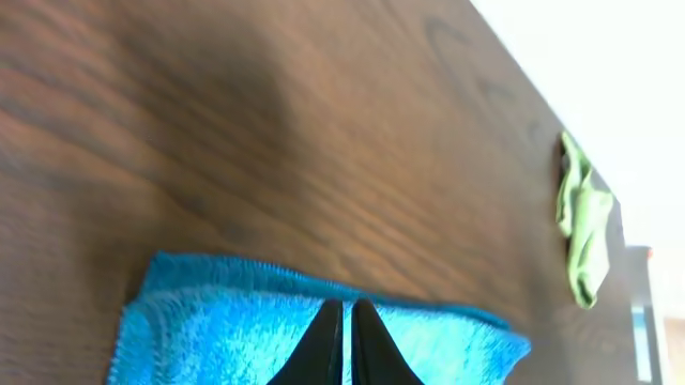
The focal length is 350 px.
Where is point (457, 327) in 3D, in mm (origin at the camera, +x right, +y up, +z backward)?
(89, -106, -272)

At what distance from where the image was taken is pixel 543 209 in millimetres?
485

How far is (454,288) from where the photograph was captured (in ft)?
1.004

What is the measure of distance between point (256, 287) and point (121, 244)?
0.064 m

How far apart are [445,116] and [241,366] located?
0.898ft

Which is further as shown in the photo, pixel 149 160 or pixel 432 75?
pixel 432 75

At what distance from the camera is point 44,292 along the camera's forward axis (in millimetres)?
125

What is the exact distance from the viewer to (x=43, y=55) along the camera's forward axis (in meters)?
0.133

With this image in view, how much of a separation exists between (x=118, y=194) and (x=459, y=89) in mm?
323

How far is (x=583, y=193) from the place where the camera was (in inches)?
21.28

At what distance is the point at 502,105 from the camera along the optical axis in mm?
432

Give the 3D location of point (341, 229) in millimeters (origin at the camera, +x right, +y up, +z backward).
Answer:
(-2, -23, -225)

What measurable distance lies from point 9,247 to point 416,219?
239 millimetres

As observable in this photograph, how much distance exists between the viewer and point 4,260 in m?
0.119

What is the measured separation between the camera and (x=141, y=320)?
14.0cm

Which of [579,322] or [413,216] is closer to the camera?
[413,216]

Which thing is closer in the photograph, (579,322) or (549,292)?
(549,292)

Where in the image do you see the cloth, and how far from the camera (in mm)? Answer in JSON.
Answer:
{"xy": [224, 337], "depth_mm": 160}
